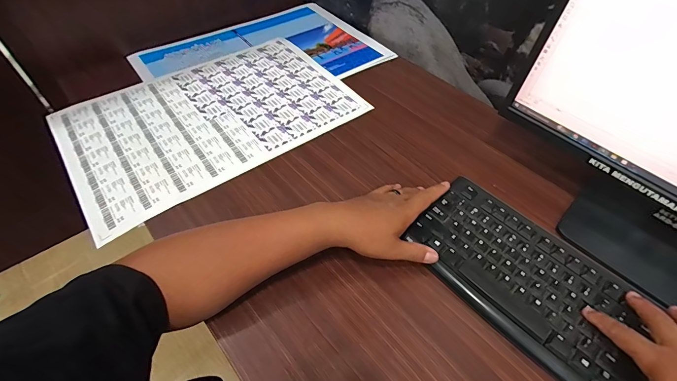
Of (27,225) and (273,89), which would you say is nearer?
(273,89)

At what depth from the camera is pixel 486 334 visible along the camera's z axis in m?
0.37

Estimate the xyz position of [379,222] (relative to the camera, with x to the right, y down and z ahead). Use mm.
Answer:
(48, 37, 383)

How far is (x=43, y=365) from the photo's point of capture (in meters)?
0.24

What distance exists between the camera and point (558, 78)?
0.42m

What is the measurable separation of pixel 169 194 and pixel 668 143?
630 mm

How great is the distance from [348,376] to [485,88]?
56.9 cm

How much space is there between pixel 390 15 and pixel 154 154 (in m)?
0.56

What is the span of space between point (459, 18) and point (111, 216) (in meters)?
0.67

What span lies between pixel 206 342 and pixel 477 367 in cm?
95.9

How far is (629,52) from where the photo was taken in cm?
36.3

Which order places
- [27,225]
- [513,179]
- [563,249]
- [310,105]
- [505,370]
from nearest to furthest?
[505,370], [563,249], [513,179], [310,105], [27,225]

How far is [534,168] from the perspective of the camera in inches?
22.31

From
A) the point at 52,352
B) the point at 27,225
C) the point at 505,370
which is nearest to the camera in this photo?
the point at 52,352

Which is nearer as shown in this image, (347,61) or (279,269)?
(279,269)

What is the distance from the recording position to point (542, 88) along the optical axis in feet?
1.44

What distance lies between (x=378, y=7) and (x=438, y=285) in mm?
628

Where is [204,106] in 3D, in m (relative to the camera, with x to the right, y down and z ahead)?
(-0.249, -0.156, 0.617)

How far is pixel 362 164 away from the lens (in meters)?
0.57

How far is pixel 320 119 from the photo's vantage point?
23.58 inches

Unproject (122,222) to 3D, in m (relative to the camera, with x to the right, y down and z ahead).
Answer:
(-0.298, 0.044, 0.457)

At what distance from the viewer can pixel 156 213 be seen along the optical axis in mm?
464

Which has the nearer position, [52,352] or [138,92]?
[52,352]
